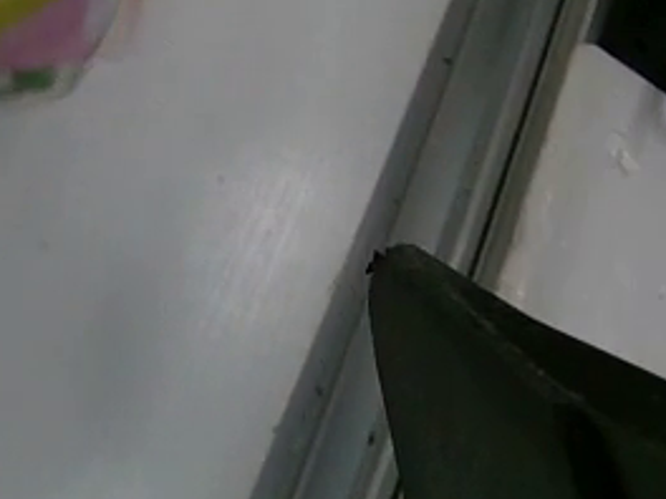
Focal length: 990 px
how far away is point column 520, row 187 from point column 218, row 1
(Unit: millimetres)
155
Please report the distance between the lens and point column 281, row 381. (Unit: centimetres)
38.1
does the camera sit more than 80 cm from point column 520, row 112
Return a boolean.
False
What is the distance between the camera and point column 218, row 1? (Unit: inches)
15.1
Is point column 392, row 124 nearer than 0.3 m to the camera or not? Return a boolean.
False
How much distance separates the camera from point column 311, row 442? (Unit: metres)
0.385
